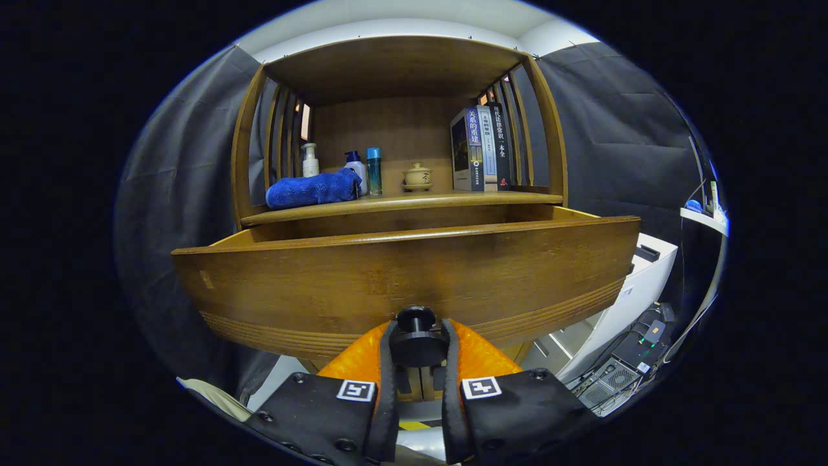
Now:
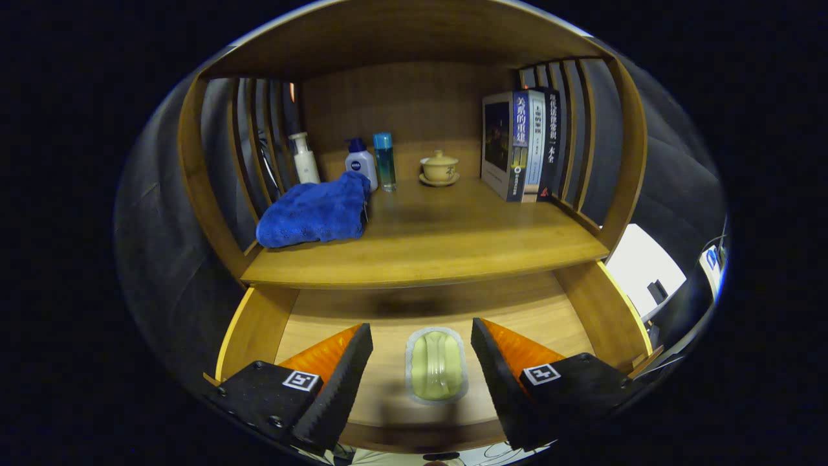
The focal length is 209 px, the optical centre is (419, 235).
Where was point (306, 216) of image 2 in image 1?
[312, 181]
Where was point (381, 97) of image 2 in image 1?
[374, 124]
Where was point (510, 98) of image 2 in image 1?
[464, 113]
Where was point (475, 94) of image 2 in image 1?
[445, 121]
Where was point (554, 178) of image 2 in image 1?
[509, 169]
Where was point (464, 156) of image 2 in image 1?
[438, 170]
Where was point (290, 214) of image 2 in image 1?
[298, 179]
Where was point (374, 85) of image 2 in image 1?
[370, 115]
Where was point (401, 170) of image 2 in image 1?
[387, 183]
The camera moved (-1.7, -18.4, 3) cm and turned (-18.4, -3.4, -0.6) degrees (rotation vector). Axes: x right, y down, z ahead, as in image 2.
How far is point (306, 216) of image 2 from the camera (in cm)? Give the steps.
Same point in image 1: (312, 181)
Lens distortion: too large to triangulate
Estimated depth ≈ 25.8 cm
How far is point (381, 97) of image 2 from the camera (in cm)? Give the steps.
Same point in image 1: (374, 124)
Lens distortion: too large to triangulate
Estimated depth ≈ 37.9 cm
